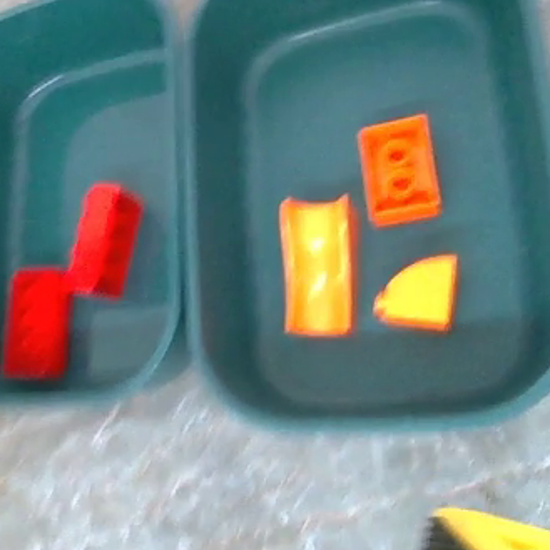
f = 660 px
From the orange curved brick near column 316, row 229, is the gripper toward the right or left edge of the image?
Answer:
left
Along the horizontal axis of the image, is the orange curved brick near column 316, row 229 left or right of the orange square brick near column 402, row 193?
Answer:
left
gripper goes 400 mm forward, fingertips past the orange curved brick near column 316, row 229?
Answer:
yes
